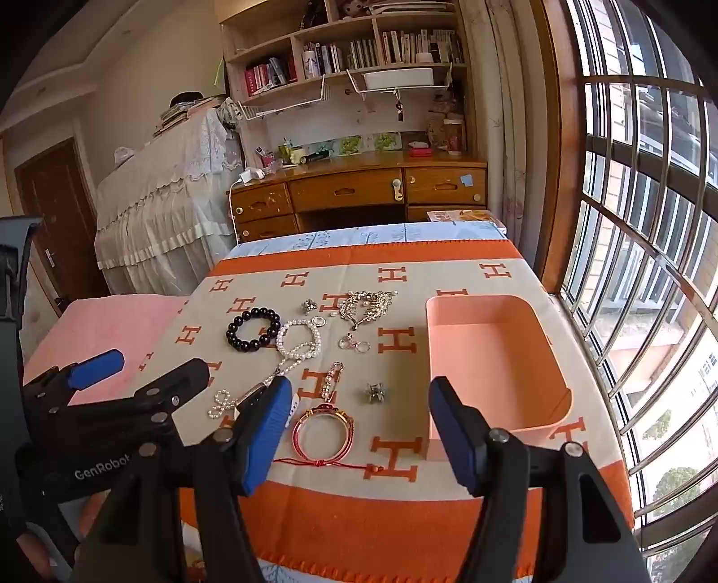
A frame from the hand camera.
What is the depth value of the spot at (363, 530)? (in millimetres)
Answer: Approx. 168 millimetres
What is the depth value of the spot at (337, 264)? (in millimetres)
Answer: Approx. 500 millimetres
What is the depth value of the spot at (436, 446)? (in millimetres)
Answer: Approx. 186 millimetres
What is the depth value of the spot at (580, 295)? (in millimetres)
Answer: Approx. 692 millimetres
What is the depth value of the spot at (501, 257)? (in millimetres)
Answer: Approx. 443 millimetres
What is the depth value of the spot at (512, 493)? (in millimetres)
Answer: Approx. 50 millimetres
